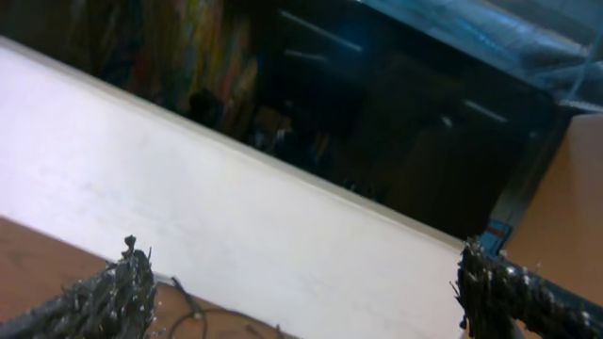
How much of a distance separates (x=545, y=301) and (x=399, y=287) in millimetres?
788

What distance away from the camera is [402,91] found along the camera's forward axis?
792mm

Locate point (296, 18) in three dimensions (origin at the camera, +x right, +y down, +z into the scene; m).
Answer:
(-0.006, -0.395, 0.802)

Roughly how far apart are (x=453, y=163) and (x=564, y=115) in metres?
0.278

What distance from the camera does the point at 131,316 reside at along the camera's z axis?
0.085 meters

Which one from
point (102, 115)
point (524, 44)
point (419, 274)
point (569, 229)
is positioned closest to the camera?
point (569, 229)

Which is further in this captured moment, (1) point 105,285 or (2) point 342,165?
(2) point 342,165

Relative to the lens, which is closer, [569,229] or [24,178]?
[569,229]

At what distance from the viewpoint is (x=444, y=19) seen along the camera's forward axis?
233.6 cm

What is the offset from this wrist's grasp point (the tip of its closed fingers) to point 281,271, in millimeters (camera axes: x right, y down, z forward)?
(-43, 220, 657)

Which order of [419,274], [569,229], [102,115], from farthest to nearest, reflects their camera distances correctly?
[419,274]
[102,115]
[569,229]

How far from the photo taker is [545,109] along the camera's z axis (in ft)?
2.527

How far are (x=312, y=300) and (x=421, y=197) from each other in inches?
15.32

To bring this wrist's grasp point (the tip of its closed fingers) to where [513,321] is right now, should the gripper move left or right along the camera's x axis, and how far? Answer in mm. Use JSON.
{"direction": "right", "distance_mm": 46}

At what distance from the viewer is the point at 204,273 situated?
0.740 meters

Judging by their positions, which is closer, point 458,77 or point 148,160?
point 148,160

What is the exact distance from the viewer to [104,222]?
0.714 metres

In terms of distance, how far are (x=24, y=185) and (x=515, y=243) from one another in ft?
3.802

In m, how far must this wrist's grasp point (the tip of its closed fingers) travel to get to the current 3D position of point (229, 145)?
0.652

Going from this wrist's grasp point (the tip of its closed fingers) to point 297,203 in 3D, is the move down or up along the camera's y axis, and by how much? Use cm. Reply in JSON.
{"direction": "down", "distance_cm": 5.1}

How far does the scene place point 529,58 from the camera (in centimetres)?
225.2

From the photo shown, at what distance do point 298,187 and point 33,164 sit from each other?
0.610 meters

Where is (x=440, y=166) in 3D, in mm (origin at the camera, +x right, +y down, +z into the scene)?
(373, -5, 802)

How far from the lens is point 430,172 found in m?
0.804

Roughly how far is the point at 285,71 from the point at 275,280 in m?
0.538

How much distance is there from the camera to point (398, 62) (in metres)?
0.783

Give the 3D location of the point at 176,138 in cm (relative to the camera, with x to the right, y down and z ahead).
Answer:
(-28.2, -6.8, 70.5)
